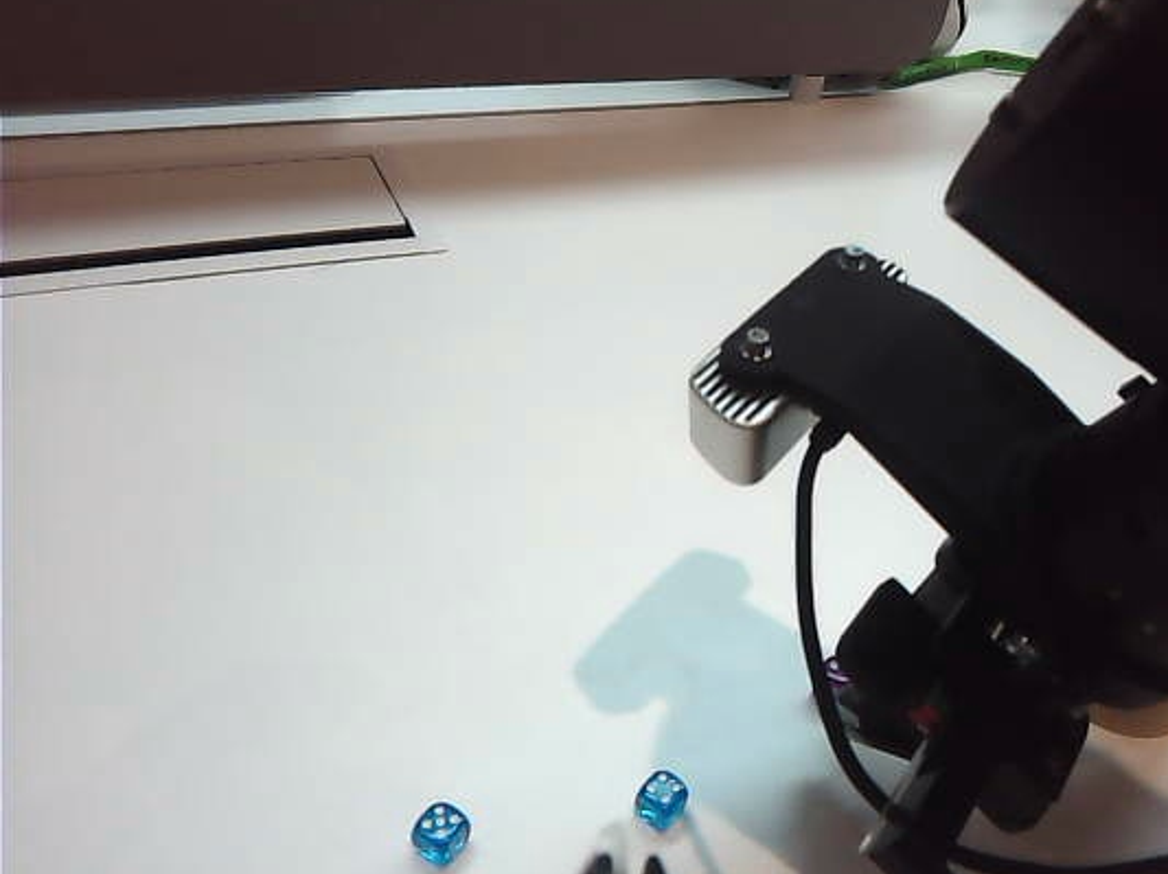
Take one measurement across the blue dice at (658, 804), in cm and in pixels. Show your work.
Real size ~ 1.5 cm
Opposite edges: (646, 823), (677, 777)
Size in the image = sqrt((677 - 646)**2 + (823 - 777)**2) = 55 px
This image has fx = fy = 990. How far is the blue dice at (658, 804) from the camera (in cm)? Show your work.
Distance = focal length * real size / size in the image = 990 * 1.5 / 55 = 27.0 cm
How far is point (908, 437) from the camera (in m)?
0.21
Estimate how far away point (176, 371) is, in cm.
40.4
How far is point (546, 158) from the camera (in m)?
0.59
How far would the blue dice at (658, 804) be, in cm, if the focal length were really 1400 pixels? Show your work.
Distance = focal length * real size / size in the image = 1400 * 1.5 / 55 = 38.2 cm
